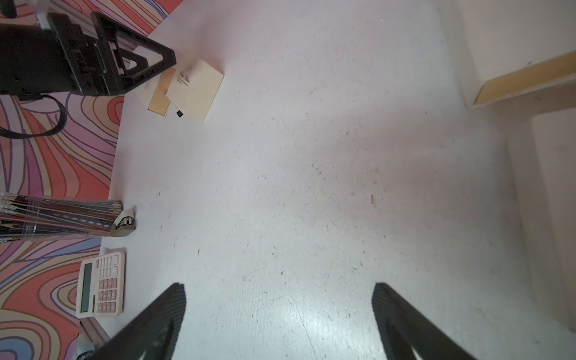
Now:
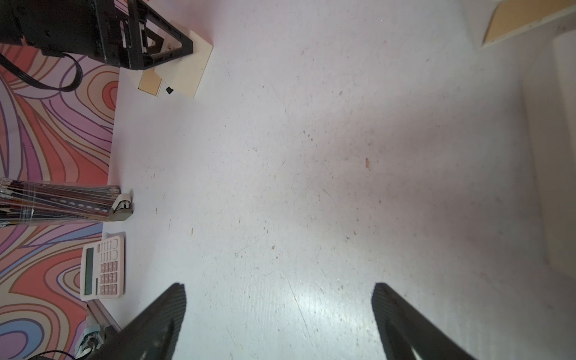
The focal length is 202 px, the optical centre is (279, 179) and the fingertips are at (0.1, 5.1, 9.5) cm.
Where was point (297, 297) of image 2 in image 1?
[305, 323]
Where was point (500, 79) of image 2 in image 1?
[488, 136]
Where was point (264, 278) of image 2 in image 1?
[273, 303]
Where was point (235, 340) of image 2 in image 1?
out of view
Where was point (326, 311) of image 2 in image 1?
[334, 338]
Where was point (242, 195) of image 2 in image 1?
[251, 220]
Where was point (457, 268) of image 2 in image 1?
[455, 302]
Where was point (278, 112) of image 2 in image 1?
[287, 144]
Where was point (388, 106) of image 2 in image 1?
[392, 149]
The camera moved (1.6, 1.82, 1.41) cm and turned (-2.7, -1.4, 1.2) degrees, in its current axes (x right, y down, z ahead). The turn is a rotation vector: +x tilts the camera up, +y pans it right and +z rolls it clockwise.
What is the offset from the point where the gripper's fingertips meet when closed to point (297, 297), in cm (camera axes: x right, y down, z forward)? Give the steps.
In image 1: (305, 323)
Lens distortion: small
Without the rotation = (305, 323) rotated by (2.7, 1.4, -1.2) degrees = (312, 309)
Shift in x = 312 - 297 = 15 px
Pixels from centre = 312 - 279 = 33 px
Depth = (focal length * move right - pixels from centre * move ahead) / shift = (202 * 1.6 - 33 * 1.41) / 15 = (323.2 - 46.53) / 15 = 276.67 / 15 = 18.4 cm
Right of the camera: about 1.7 cm
Down from the camera: about 10.0 cm
Offset = (right, down, depth) - fingertips = (1.7, 10.0, 18.4) - (0.1, 5.1, 9.5) = (1.6, 4.9, 8.9) cm
If I closed now, would that point be between the fingertips? no
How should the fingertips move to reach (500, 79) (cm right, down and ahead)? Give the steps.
In image 1: (488, 136)
Lens distortion: small
Without the rotation = (488, 136) rotated by (2.7, 1.4, -1.2) degrees = (500, 120)
Shift in y = 120 - 79 = 41 px
Pixels from centre = 120 - 179 = -59 px
Depth = (focal length * move down - pixels from centre * move ahead) / shift = (202 * 1.82 - (-59) * 1.41) / 41 = (367.64 - (-83.19)) / 41 = 450.83 / 41 = 11.0 cm
Right of the camera: about 12.1 cm
Down from the camera: about -5.1 cm
Offset = (right, down, depth) - fingertips = (12.1, -5.1, 11.0) - (0.1, 5.1, 9.5) = (12.0, -10.2, 1.5) cm
If I closed now, would that point be between the fingertips? no
